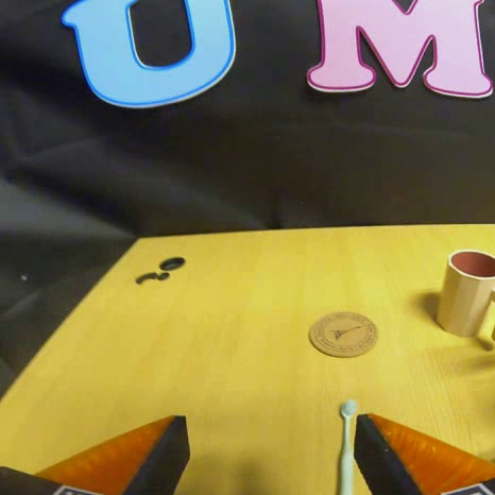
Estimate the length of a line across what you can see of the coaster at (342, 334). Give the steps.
True span ≈ 8.6 cm
Edge pixels: (309, 334), (376, 334)
Span in pixels = 376 - 309 = 67 px
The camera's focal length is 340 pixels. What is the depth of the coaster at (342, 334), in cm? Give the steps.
Depth = focal length * true span / span in pixels = 340 * 8.6 / 67 = 43.6 cm
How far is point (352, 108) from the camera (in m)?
0.523
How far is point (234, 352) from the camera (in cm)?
41.1
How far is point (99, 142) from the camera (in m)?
0.557
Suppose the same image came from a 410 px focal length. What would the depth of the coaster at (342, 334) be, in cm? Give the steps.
Depth = focal length * true span / span in pixels = 410 * 8.6 / 67 = 52.6 cm
